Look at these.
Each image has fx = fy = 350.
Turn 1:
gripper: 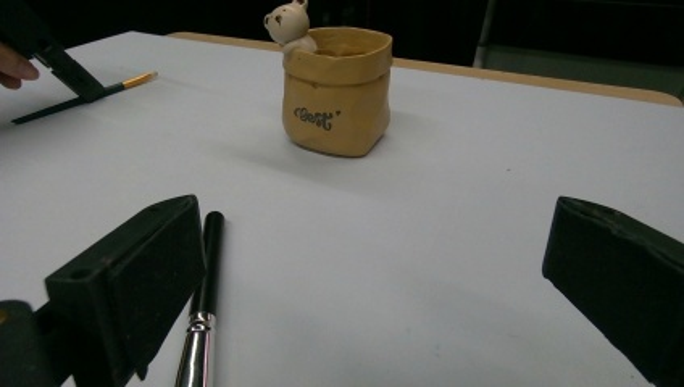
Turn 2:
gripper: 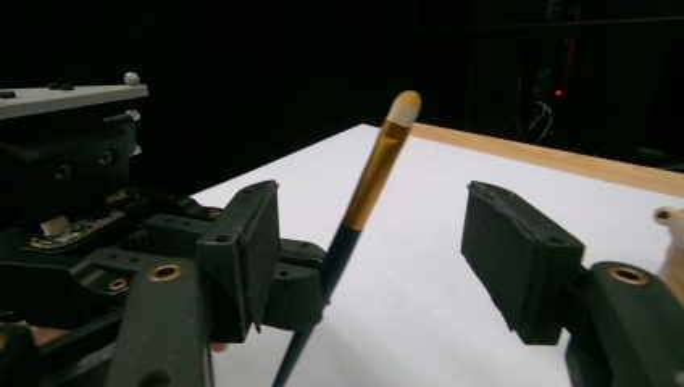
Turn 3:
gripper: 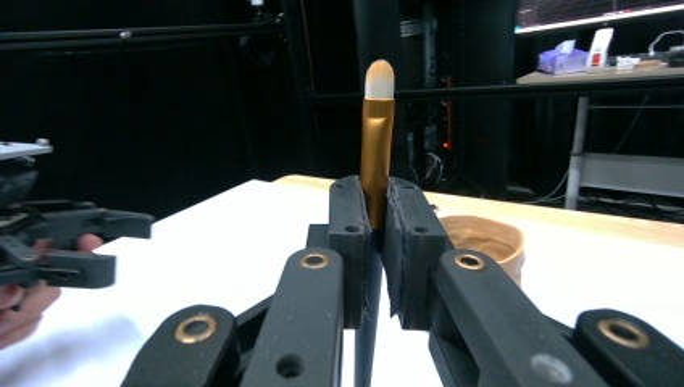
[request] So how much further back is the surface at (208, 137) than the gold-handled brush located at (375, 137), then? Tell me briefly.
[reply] Roughly 126.5 centimetres farther from the camera.
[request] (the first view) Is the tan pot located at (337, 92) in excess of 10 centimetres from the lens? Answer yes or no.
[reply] yes
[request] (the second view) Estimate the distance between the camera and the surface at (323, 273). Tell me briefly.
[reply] 11.6 centimetres, roughly.
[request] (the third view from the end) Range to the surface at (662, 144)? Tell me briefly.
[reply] Roughly 28.2 centimetres.
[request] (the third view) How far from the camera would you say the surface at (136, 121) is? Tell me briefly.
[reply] The camera is 113.0 centimetres from the surface at (136, 121).
